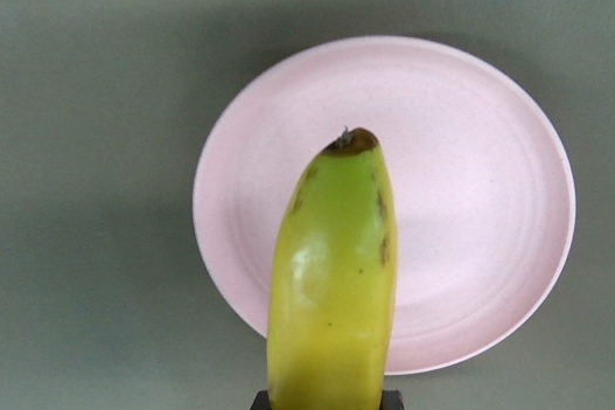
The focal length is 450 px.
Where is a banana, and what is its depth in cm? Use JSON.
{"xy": [330, 311], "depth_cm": 12.4}
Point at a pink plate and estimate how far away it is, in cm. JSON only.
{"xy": [476, 154], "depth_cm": 23.1}
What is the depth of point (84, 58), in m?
0.225
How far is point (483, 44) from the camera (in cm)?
20.9
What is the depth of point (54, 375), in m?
0.348
